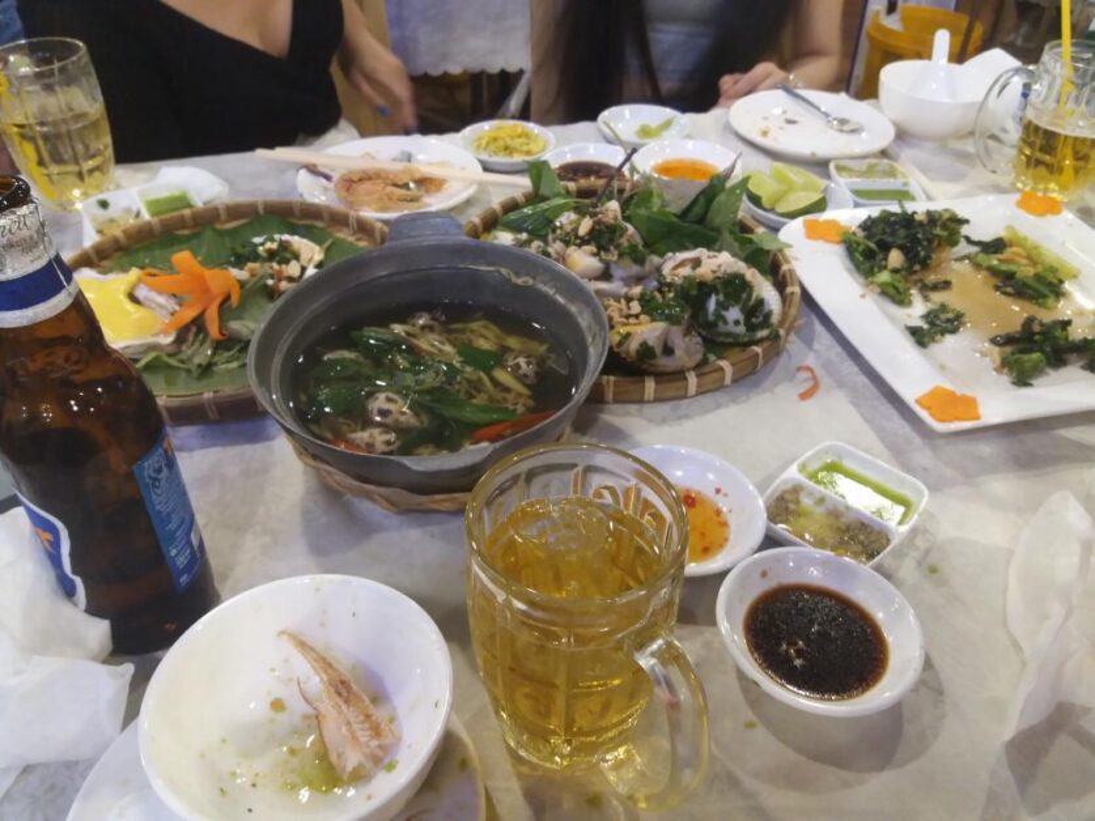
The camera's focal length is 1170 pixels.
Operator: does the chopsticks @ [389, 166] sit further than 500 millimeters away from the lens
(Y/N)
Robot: Y
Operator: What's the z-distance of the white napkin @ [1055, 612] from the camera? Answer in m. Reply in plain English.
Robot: The camera is separated from the white napkin @ [1055, 612] by 0.575 meters.
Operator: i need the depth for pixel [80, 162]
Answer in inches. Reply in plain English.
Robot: In camera coordinates, pixel [80, 162] has a depth of 36.0 inches.
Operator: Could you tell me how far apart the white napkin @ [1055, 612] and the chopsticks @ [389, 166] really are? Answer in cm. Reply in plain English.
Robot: The distance from the white napkin @ [1055, 612] to the chopsticks @ [389, 166] is 60.7 centimeters.
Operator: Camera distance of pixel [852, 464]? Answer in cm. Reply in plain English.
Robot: Pixel [852, 464] is at a depth of 67.6 centimeters.
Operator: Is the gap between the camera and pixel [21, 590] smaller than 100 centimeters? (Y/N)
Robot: Y
